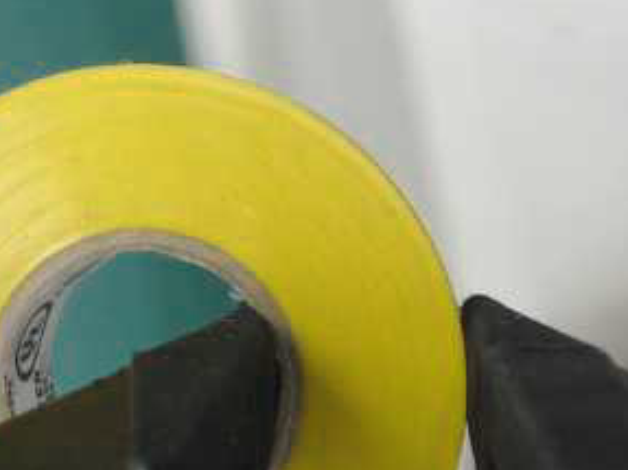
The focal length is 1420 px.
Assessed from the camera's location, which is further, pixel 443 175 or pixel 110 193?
pixel 443 175

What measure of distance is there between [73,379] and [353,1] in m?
0.083

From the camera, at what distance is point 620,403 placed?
0.365 feet

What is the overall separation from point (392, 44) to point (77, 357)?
79mm

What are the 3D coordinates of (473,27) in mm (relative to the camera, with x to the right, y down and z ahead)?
(29, -38, 260)

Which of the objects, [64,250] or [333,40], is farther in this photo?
[333,40]

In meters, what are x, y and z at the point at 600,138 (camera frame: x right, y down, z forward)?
(0.053, -0.018, 0.261)

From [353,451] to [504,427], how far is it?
30 mm

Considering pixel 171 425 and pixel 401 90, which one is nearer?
pixel 171 425

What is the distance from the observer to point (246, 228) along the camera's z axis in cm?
13.7

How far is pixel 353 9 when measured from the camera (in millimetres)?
256

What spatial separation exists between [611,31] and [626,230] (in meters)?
0.037

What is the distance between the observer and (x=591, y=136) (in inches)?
10.26

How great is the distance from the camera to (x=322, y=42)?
0.834 ft

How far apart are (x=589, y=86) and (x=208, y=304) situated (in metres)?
0.081

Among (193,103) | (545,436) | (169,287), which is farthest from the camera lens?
(169,287)

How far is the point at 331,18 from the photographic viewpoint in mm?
255

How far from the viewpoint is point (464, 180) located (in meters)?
0.257

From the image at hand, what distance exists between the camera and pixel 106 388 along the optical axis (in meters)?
0.119

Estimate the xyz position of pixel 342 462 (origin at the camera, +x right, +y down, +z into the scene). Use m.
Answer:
(0.003, 0.022, 0.139)

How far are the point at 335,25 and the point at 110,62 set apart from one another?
4.0 centimetres

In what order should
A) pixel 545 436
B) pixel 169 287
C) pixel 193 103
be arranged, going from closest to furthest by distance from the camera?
pixel 545 436, pixel 193 103, pixel 169 287

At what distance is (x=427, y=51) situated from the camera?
0.847 ft
